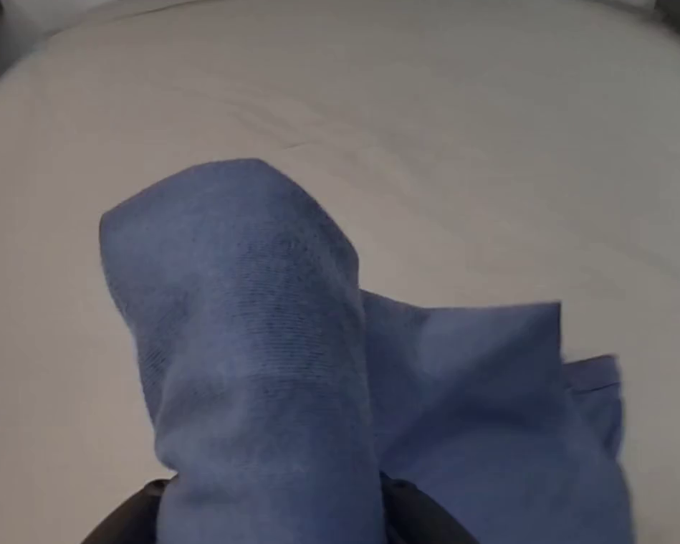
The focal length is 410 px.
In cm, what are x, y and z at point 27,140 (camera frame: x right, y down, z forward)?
(-38.7, -17.4, 39.5)

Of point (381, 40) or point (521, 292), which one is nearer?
point (521, 292)

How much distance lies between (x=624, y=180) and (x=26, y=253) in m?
0.54

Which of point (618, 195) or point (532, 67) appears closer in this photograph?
point (618, 195)

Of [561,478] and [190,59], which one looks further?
[190,59]

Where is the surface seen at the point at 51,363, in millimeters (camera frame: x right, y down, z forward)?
(-182, 58, 211)

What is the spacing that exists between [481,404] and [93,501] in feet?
0.67

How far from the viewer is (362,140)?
0.35m

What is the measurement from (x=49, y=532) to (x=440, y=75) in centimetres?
55.1

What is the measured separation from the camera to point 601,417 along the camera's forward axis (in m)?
0.18

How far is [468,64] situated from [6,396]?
59.3 cm

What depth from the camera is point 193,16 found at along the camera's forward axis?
665 mm

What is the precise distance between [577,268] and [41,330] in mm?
375

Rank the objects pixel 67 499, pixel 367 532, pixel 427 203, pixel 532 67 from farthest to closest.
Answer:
pixel 532 67 → pixel 427 203 → pixel 67 499 → pixel 367 532

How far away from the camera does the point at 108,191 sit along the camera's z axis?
317 mm

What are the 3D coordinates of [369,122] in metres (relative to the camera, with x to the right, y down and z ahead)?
(0.030, -0.140, 0.370)

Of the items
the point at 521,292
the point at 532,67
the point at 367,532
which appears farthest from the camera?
the point at 532,67

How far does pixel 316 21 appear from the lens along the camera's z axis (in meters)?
0.59

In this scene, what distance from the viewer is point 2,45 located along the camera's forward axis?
918 millimetres

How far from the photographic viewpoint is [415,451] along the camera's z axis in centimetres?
17.0

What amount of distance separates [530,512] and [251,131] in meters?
0.36

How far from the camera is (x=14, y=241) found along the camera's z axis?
0.28 meters

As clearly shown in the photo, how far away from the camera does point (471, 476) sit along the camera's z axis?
16.5 centimetres
